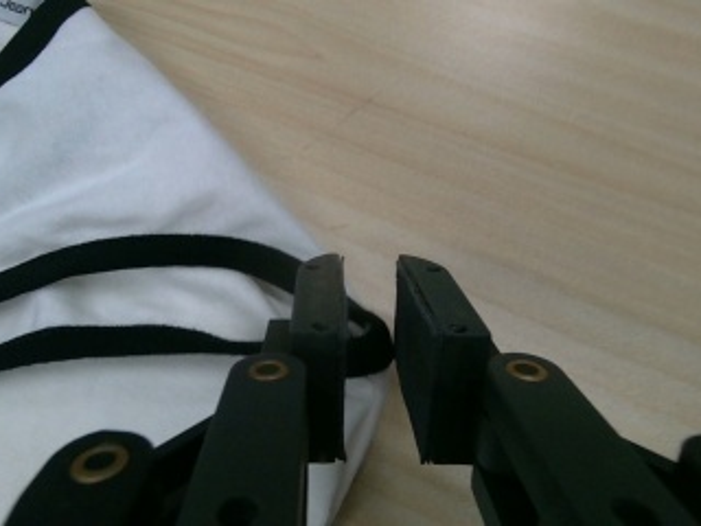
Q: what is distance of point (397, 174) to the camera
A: About 14.6 cm.
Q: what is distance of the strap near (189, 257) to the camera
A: About 12.9 cm.
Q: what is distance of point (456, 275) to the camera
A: About 13.5 cm.
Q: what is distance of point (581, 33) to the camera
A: About 16.3 cm.
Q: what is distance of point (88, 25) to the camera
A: About 17.2 cm.
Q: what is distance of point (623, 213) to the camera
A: About 14.0 cm.
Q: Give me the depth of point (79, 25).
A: About 17.3 cm.
